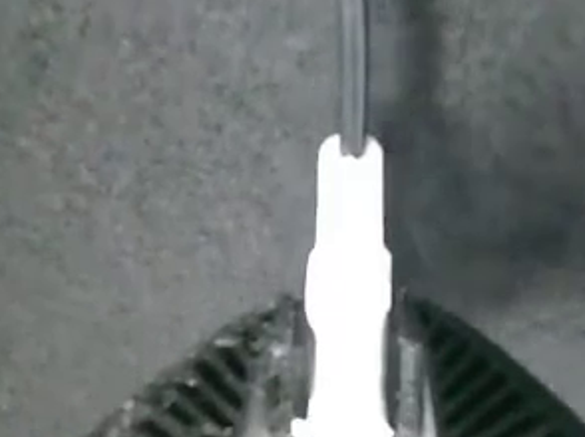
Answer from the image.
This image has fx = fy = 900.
How far is the white plug @ x=347, y=235 to the spot at pixel x=98, y=201? Roughly is fine.
The white plug @ x=347, y=235 and the spot at pixel x=98, y=201 are 4 centimetres apart.

So how far away from us is the spot at pixel x=98, y=201 in this picture? Roughly is fine.
In camera coordinates, the spot at pixel x=98, y=201 has a depth of 14 centimetres.

Less than 17 centimetres between the lens and the white plug @ x=347, y=235?
yes

Please determine how far apart the spot at pixel x=279, y=10 and the spot at pixel x=494, y=392 are. Roughly is fine.
The real-world distance between the spot at pixel x=279, y=10 and the spot at pixel x=494, y=392 is approximately 5 centimetres.

If you measured straight from the spot at pixel x=526, y=392 to the spot at pixel x=180, y=209 with a ruler, what would you get? Roughly is fine.
The 3D distance between the spot at pixel x=526, y=392 and the spot at pixel x=180, y=209 comes to 6 centimetres.

If I'm looking through this camera, how far away is the spot at pixel x=180, y=209? Roughly is fine.
Measured from the camera, the spot at pixel x=180, y=209 is 14 centimetres away.

From the camera's point of view, is the spot at pixel x=20, y=161 or the spot at pixel x=494, y=392 farther away?
Of the spot at pixel x=494, y=392 and the spot at pixel x=20, y=161, the one sitting further away is the spot at pixel x=20, y=161.

Which is farther from the spot the photo was taken from, the spot at pixel x=4, y=346 or the spot at pixel x=279, y=10?
Ranking the spot at pixel x=4, y=346 and the spot at pixel x=279, y=10 by depth, the farther comes out as the spot at pixel x=4, y=346.

